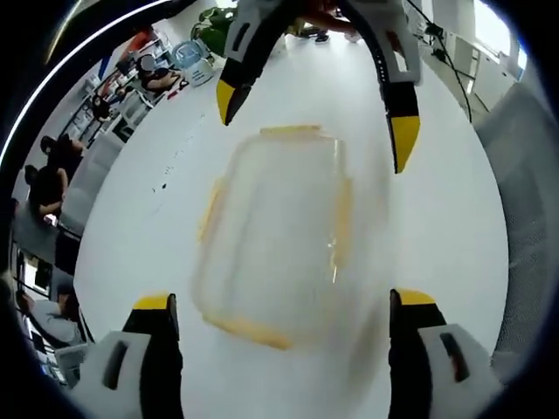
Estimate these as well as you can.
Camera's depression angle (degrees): 60
